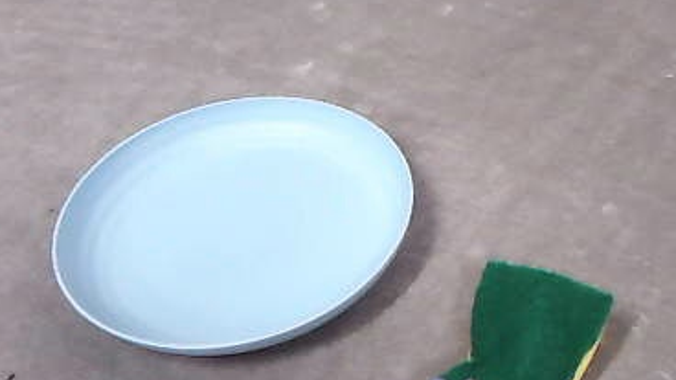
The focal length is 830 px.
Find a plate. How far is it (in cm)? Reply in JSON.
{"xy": [234, 224], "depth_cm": 48.8}
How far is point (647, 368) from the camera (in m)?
0.415
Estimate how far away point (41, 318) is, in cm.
45.4
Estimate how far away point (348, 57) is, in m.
0.608
